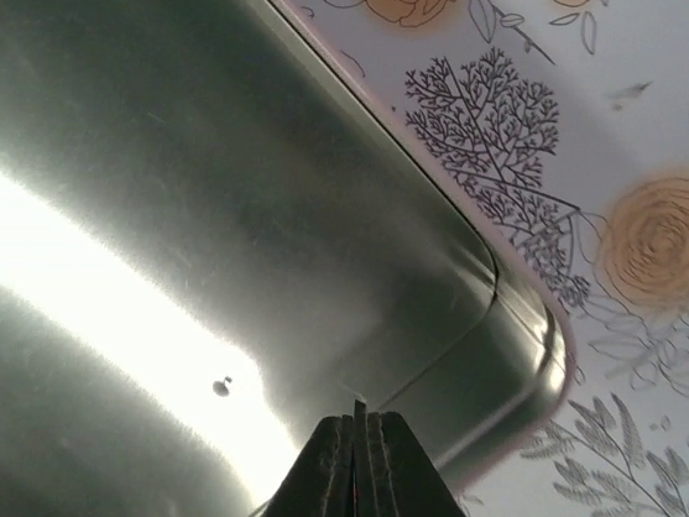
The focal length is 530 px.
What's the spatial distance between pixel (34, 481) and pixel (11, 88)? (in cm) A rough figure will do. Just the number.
12

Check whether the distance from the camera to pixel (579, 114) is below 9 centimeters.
no

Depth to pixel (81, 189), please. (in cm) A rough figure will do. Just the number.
15

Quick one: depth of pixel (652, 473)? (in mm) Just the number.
171

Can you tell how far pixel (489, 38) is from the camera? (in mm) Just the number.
139

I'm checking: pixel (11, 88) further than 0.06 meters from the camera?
yes

